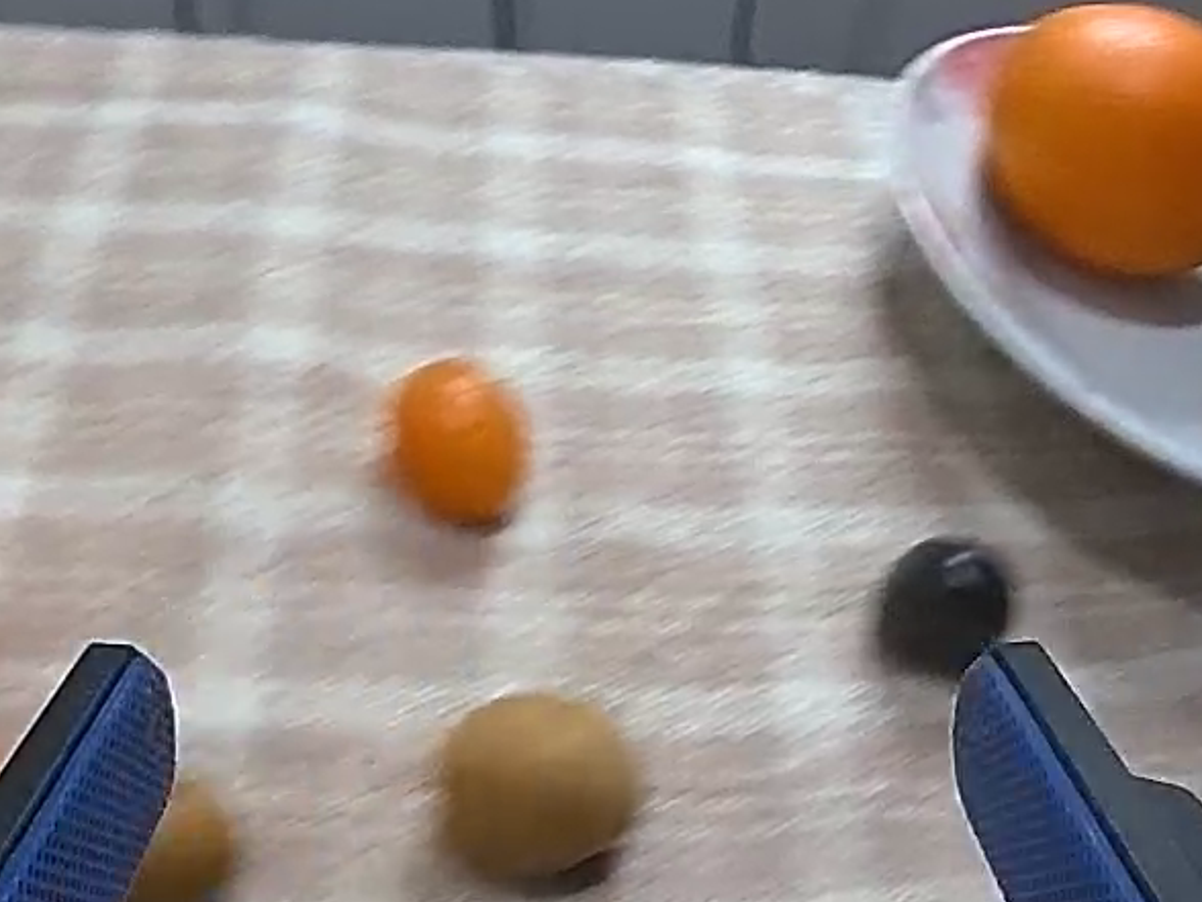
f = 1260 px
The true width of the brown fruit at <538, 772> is 2.8 cm.
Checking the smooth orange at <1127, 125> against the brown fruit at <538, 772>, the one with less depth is the brown fruit.
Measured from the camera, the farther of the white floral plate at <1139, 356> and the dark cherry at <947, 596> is the white floral plate.
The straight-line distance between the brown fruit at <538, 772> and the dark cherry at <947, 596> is 7.9 cm.
